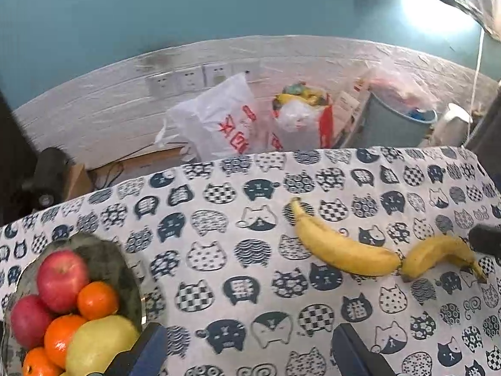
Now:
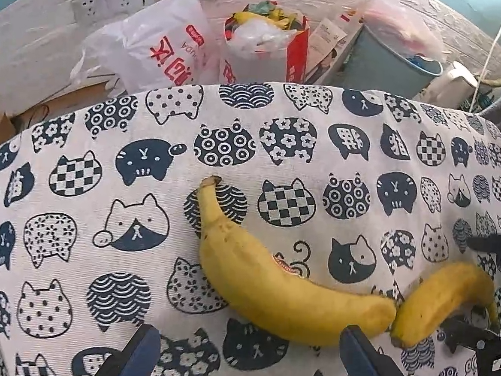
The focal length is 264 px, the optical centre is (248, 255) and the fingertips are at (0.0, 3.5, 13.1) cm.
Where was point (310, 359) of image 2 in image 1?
[356, 286]
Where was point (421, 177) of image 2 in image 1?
[407, 193]
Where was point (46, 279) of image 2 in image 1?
[210, 241]
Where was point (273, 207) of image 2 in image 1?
[327, 212]
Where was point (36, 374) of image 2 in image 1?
[197, 291]
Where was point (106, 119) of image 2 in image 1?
[234, 167]
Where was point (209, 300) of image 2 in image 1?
[300, 254]
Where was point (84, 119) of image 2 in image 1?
[220, 165]
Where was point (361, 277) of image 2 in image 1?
[378, 246]
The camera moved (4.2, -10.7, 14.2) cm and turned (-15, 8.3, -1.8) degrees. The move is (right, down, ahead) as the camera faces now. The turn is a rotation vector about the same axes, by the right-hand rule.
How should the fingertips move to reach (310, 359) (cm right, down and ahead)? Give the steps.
Match in image 1: (356, 286)
Lens distortion: small
With the camera's turn undone = (356, 286) rotated by (15, -8.3, 1.8) degrees = (314, 219)
Disparity in y = 219 − 359 = -140 px
Pixels from centre = 219 − 255 = -36 px
Depth = (focal length × move down − pixels from centre × move ahead) ÷ disparity = (264 × (-10.7) − (-36) × 14.2) ÷ (-140) = (-2824.8 − (-511.2)) ÷ (-140) = -2313.6 ÷ (-140) = 16.5 cm
Right of the camera ≈ 4.2 cm
Down from the camera ≈ 7.0 cm
From the fingertips = (right, down, depth) − fingertips = (4.2, 7.0, 16.5) − (0.0, 3.5, 13.1) = (4.2, 3.5, 3.4) cm
If I closed now, would that point be between the fingertips? no
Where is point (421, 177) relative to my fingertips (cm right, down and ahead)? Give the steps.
Match in image 1: (407, 193)
Lens distortion: noticeable, but triangulation still works here
With the camera's turn undone = (407, 193) rotated by (15, -8.3, 1.8) degrees = (374, 126)
Disparity in y = 126 − 177 = -51 px
Pixels from centre = 126 − 255 = -129 px
Depth = (focal length × move down − pixels from centre × move ahead) ÷ disparity = (264 × (-10.7) − (-129) × 14.2) ÷ (-51) = (-2824.8 − (-1831.8)) ÷ (-51) = -993 ÷ (-51) = 19.5 cm
Right of the camera ≈ 15.8 cm
Down from the camera ≈ -7.0 cm
From the fingertips = (right, down, depth) − fingertips = (15.8, -7.0, 19.5) − (0.0, 3.5, 13.1) = (15.8, -10.5, 6.4) cm
If I closed now, would that point be between the fingertips? no
